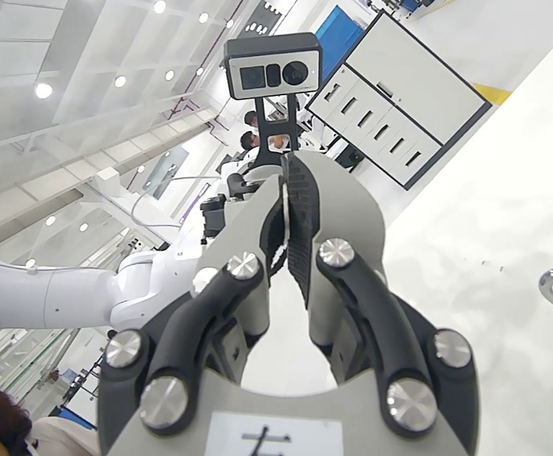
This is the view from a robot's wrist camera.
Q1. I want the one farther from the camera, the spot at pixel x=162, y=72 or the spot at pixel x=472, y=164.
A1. The spot at pixel x=162, y=72.

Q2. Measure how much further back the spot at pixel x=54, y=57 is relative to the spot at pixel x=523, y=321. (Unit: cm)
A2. Approx. 340.4 centimetres.

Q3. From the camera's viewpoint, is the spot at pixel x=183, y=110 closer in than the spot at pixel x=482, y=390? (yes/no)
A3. No.

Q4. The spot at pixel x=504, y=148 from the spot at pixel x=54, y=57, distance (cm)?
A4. Approx. 480.5 centimetres.

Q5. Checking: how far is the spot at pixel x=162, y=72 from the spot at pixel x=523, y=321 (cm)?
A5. Approx. 651.9 centimetres.

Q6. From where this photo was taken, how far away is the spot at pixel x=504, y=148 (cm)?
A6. Approx. 36.8 centimetres.

